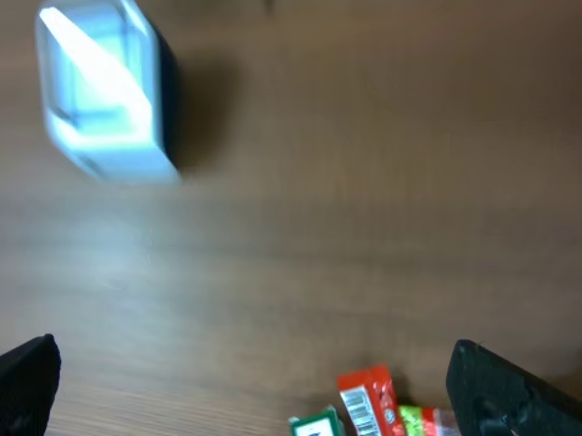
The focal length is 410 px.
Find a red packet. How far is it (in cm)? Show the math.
Position in the image: (366, 391)
Opposite edges: (348, 411), (396, 399)
Size in the image = sqrt((396 - 348)^2 + (411 - 399)^2) = 49 px
Real size ≈ 3.3 cm
Distance = focal length * real size / size in the image = 410 * 3.3 / 49 = 27.6 cm
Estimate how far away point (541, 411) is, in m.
0.07
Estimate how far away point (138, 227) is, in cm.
36.3
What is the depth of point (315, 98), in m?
0.35
